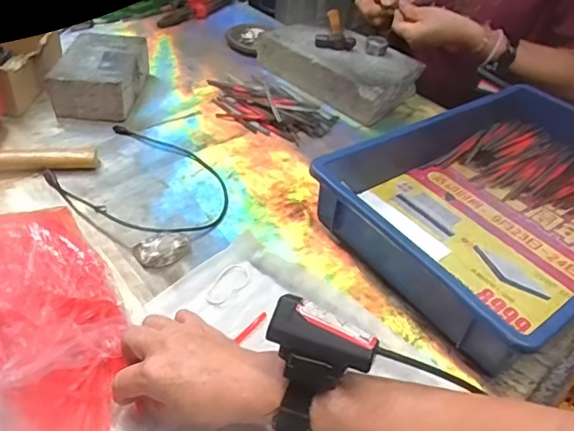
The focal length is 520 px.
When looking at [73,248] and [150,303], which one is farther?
[150,303]

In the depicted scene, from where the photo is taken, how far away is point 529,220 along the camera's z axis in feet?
2.11

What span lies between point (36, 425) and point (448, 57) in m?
0.85

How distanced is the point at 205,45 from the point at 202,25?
3.77 inches

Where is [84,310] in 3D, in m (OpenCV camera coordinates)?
(-0.163, 0.076, 0.419)

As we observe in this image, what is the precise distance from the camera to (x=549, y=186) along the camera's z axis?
683 mm

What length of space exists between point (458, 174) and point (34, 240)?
1.730 ft

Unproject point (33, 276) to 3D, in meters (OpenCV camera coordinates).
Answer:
(-0.201, 0.048, 0.411)

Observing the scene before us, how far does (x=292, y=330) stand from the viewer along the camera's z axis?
0.33m

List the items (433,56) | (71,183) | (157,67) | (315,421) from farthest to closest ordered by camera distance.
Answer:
(433,56) > (157,67) > (71,183) > (315,421)

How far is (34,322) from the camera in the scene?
0.39 metres

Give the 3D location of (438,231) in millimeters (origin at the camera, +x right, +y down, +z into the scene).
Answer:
(179, 19, 615)

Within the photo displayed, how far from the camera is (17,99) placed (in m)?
0.69

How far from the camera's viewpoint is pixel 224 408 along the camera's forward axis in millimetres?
351

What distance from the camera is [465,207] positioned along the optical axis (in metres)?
0.65

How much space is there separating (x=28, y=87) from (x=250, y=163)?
33.0cm

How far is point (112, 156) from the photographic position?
66.0 centimetres

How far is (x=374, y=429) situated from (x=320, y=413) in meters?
0.04

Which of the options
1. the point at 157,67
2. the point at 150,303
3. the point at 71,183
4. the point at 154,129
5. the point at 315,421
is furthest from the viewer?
the point at 157,67

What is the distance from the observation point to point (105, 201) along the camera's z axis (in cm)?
59.8

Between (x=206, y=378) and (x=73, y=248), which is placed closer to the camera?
(x=206, y=378)

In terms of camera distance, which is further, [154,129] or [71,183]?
[154,129]

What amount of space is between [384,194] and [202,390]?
38.1 cm
